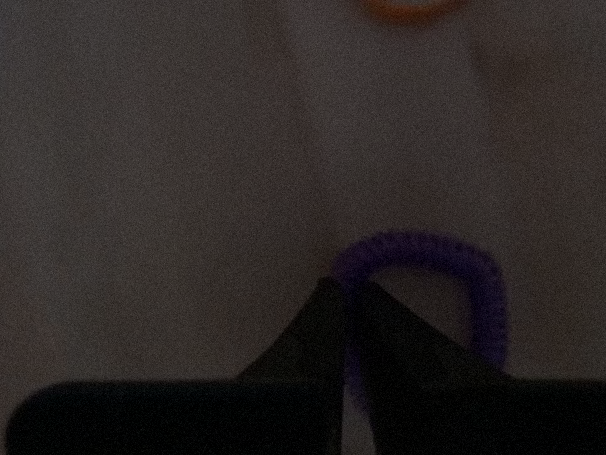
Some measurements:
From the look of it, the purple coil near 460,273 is 0.11 meters from the camera.
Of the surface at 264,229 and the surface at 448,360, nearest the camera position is the surface at 448,360.
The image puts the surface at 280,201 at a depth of 0.12 meters.
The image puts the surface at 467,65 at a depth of 0.11 meters.
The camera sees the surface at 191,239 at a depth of 0.12 meters.
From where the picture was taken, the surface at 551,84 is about 0.11 meters away.
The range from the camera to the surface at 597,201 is 0.11 meters.
